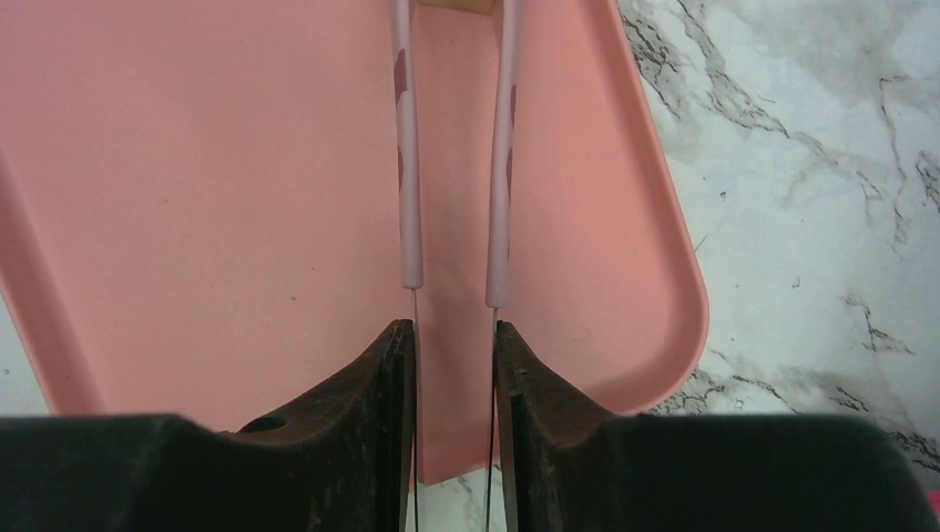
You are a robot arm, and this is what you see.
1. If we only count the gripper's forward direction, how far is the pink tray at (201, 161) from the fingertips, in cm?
5.4 centimetres
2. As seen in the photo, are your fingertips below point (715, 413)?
no
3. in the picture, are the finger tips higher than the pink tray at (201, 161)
no
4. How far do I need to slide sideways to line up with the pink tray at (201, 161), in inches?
3.5 inches to the left
